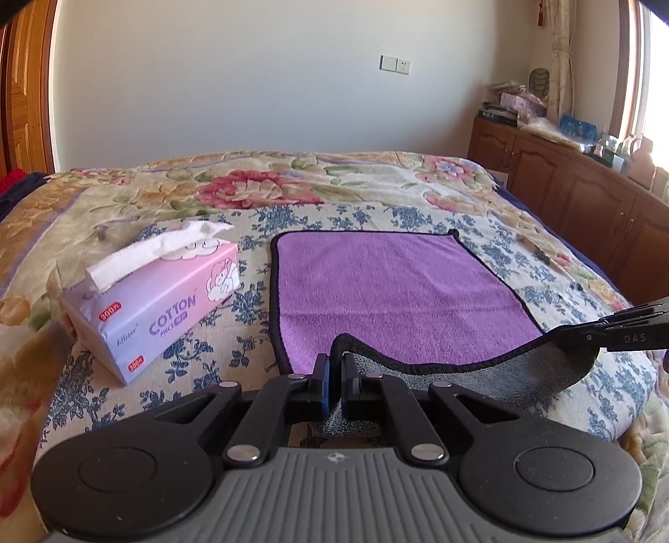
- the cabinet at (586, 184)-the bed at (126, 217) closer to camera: The bed.
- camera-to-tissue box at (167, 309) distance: 0.213 m.
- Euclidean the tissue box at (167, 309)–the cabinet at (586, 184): 1.451 m.
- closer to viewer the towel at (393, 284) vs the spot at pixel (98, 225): The towel at (393, 284).
